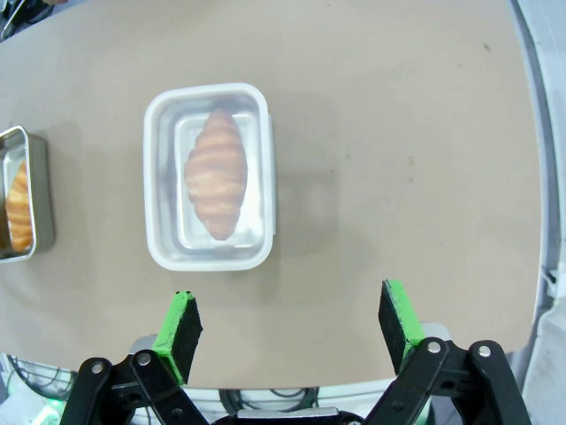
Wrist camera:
Q1. For a two-finger grasp, how wide is the translucent white-rimmed plastic lid?
A1. Approximately 15.1 cm.

Q2. Depth estimate for the translucent white-rimmed plastic lid, please.
A2. It's roughly 37.1 cm from the lens.

